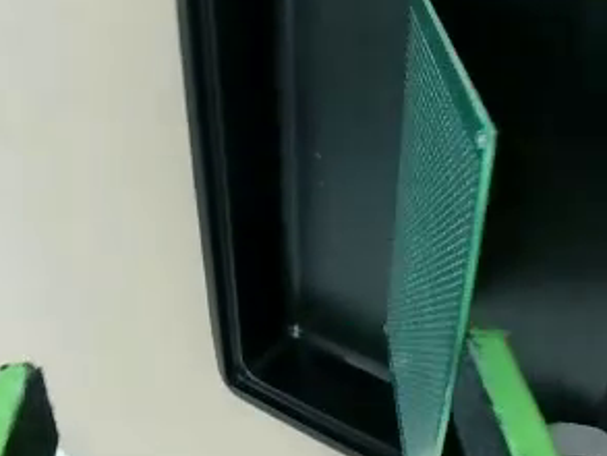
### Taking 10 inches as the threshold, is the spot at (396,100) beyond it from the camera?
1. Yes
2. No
2

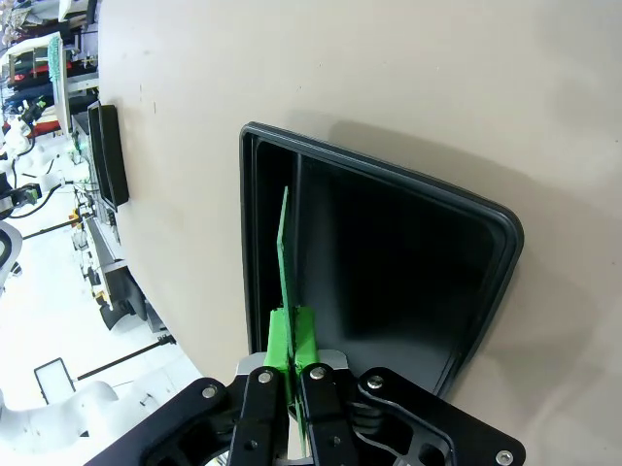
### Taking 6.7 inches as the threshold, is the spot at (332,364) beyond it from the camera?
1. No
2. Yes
1

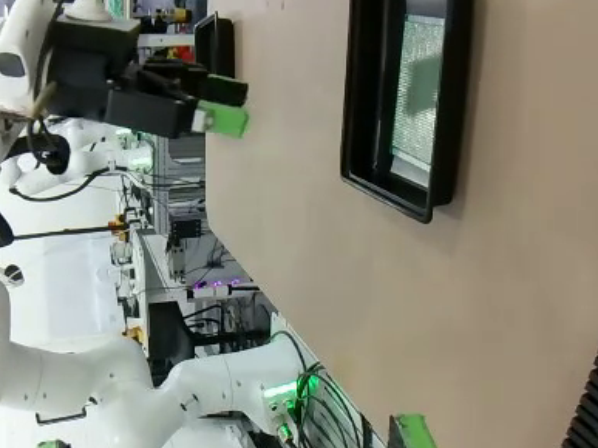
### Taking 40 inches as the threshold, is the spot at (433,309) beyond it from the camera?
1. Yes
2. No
2

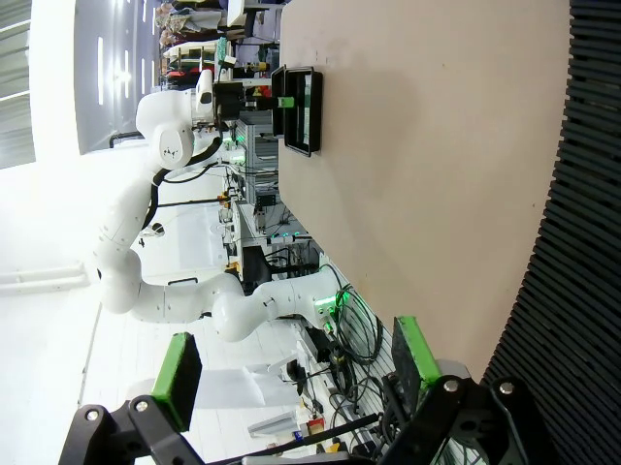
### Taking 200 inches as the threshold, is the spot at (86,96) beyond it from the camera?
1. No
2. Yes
1

